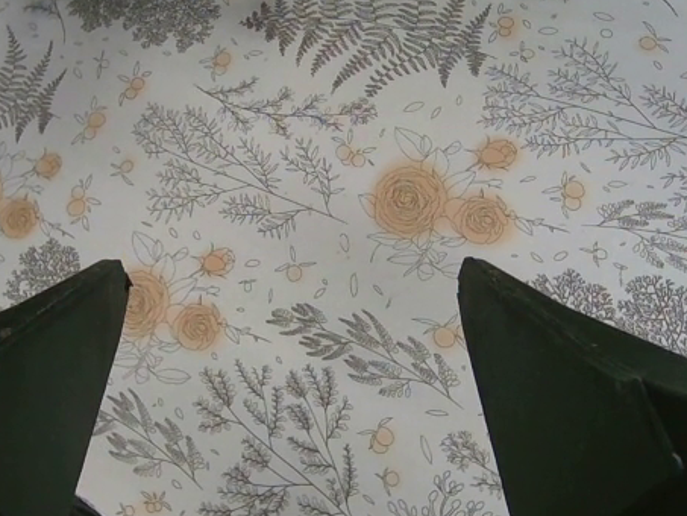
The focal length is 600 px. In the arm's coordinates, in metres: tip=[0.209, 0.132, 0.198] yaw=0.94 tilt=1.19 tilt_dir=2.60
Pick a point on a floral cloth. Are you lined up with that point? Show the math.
Floral cloth: pixel (293, 143)
Spot straight below the gripper: (369, 333)
Error right in the image ≈ -0.042 m
Error up in the image ≈ 0.113 m
Image right, in the arm's axes = (cos(yaw), sin(yaw)) = (cos(0.94), sin(0.94)) = (0.590, 0.808)
Image up, in the arm's axes = (-sin(yaw), cos(yaw)) = (-0.808, 0.590)
Move = error right × image right + error up × image up = -0.042 × (0.590, 0.808) + 0.113 × (-0.808, 0.590) = (-0.116, 0.033) m
Target = tip + move = (0.209, 0.132) + (-0.116, 0.033) = (0.093, 0.165) m
Length of the move = √((-0.116)² + 0.033²) = 0.121 m
Lined up (within 0.02 m)? 0.121 ≥ 0.02, so no
